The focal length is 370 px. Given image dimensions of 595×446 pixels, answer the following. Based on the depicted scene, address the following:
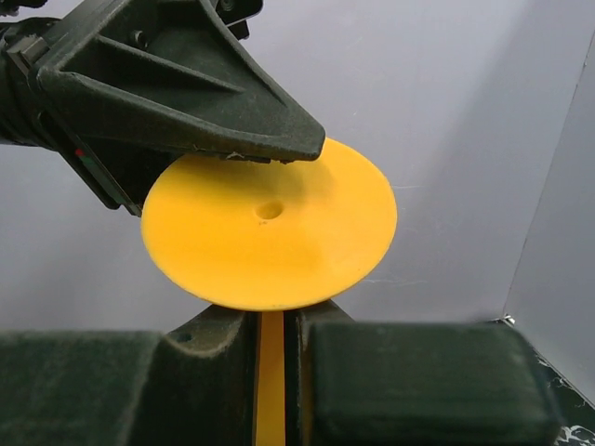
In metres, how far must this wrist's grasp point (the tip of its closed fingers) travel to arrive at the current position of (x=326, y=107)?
0.432

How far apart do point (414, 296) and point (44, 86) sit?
0.734m

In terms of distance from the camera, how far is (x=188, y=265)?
0.095 metres

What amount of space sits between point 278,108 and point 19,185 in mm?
544

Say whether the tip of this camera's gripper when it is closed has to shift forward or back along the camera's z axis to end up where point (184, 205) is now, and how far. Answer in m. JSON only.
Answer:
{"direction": "back", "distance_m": 0.040}

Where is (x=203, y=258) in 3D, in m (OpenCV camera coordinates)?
(-0.025, 0.009, 0.097)

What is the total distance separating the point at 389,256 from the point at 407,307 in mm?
142

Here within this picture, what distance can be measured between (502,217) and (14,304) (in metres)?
0.867

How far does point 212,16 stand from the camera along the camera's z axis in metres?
0.135

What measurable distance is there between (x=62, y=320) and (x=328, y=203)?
66.2 cm

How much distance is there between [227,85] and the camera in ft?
0.383

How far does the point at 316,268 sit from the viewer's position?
9.5cm

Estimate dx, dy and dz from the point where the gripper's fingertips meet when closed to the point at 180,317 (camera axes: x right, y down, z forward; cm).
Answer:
(-20.2, 14.6, 50.2)

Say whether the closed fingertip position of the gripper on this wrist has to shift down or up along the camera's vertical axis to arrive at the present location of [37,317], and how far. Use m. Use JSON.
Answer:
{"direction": "down", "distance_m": 0.133}

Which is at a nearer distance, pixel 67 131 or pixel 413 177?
pixel 67 131

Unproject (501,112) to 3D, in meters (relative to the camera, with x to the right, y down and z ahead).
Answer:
(0.334, -0.186, 0.594)

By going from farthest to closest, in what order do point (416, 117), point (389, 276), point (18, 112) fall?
point (389, 276)
point (416, 117)
point (18, 112)

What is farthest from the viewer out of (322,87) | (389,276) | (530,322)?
(530,322)

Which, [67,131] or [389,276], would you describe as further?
[389,276]

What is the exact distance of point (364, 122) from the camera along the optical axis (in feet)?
1.823

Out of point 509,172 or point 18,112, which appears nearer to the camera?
point 18,112

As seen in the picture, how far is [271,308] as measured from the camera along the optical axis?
0.287 feet

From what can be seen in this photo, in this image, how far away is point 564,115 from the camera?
0.621m

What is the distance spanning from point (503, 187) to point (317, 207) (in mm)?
671

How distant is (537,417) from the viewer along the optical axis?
29 millimetres

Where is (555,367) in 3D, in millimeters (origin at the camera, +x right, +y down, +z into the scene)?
(488, 268, 686)

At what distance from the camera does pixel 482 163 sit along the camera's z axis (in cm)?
63.1
